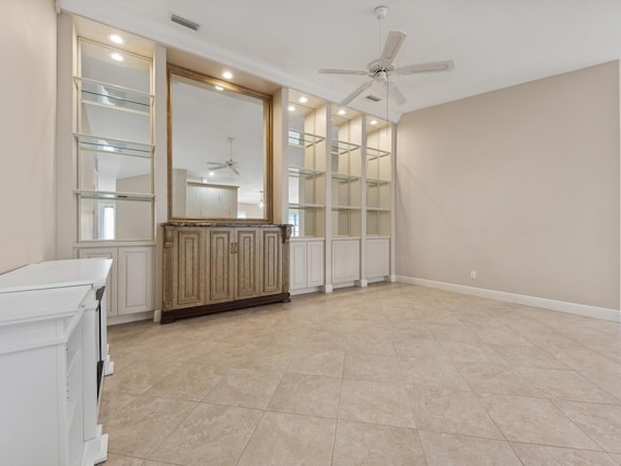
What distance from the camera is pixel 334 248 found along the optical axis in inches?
204

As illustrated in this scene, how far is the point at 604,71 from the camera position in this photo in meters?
3.76

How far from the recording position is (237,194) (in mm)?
4328

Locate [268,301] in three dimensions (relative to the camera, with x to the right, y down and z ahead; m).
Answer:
(-0.59, 0.96, 4.22)

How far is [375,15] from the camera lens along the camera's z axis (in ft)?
10.2

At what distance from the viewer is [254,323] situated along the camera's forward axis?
3.41 m

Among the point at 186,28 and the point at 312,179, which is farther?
the point at 312,179

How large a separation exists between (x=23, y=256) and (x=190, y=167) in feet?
7.13

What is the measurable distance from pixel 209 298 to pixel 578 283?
4.79 metres

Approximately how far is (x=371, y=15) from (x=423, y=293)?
393 cm

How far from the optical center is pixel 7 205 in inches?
67.5

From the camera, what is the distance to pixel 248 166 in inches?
173

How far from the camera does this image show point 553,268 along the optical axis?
13.6 ft

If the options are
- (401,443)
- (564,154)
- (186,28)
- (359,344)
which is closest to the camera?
(401,443)

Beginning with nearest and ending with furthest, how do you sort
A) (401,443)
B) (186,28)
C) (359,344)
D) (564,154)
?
(401,443) → (359,344) → (186,28) → (564,154)

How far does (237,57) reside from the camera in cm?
386

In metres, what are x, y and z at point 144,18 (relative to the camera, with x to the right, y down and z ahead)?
(-1.76, -2.28, 3.19)

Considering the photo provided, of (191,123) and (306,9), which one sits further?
(191,123)

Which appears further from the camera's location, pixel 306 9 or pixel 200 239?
pixel 200 239

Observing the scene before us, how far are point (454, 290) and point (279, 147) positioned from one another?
3.77m

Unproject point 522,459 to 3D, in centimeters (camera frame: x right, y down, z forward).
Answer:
(100, 107, 141)

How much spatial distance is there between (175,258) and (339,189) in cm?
326

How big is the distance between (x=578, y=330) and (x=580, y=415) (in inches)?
79.3
